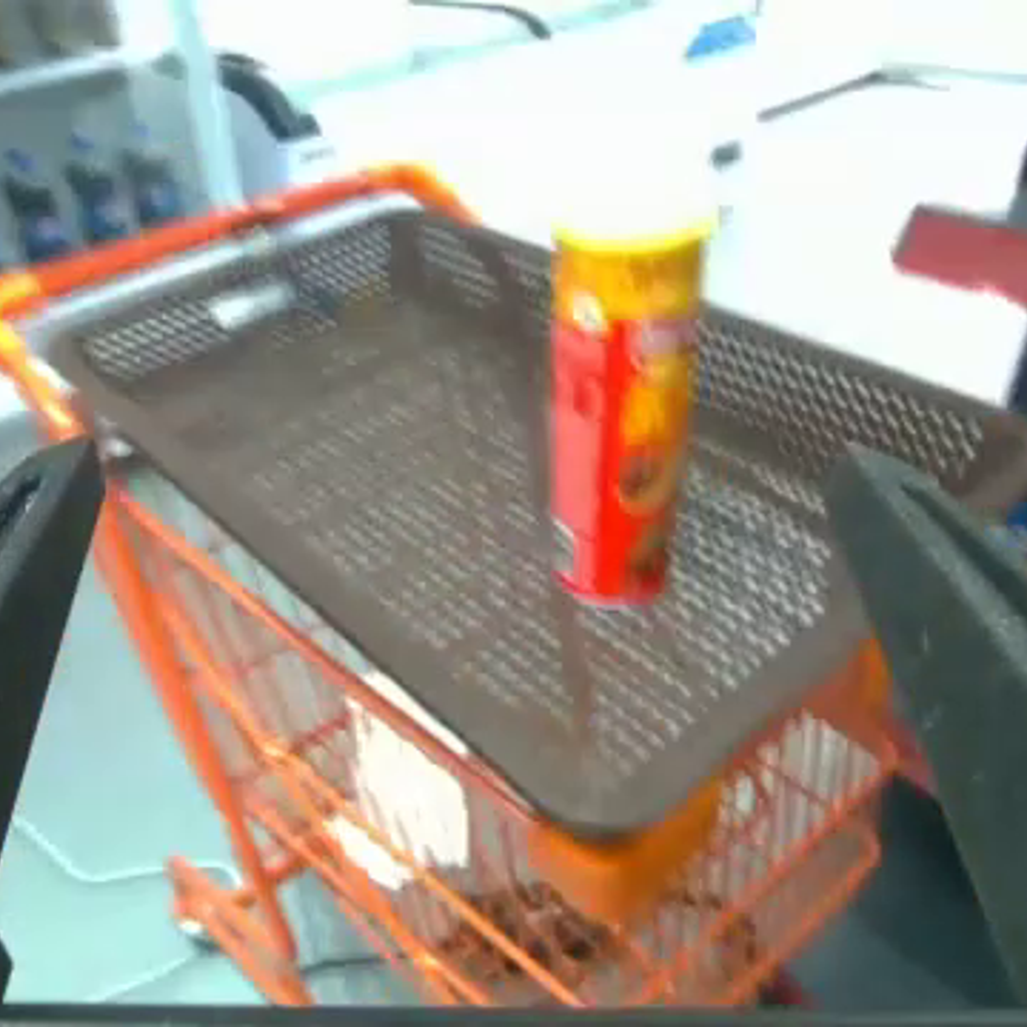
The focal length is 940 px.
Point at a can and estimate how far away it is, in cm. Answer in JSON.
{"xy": [629, 272], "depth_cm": 38.9}
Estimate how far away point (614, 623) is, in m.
0.50
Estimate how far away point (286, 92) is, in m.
1.73
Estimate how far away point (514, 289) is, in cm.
70.3
